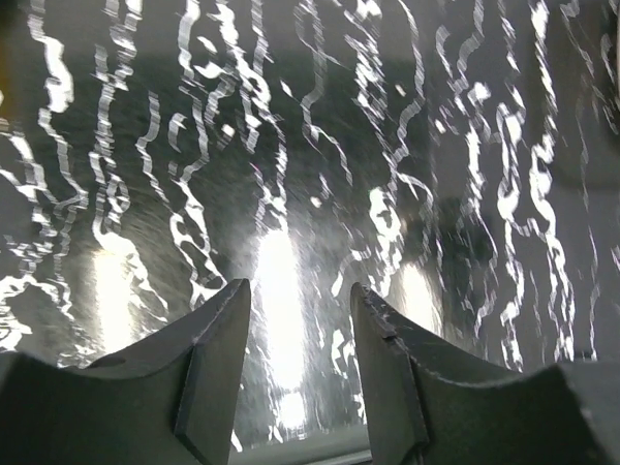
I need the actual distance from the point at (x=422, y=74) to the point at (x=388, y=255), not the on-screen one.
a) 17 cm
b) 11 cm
a)
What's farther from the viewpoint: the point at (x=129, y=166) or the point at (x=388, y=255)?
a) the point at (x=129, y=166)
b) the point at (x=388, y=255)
b)
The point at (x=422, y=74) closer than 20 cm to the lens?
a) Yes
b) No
b)
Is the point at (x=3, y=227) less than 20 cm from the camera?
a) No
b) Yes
a)
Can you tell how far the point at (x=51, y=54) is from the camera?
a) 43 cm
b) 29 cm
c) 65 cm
b)
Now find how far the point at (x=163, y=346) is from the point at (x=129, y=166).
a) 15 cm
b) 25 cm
b)
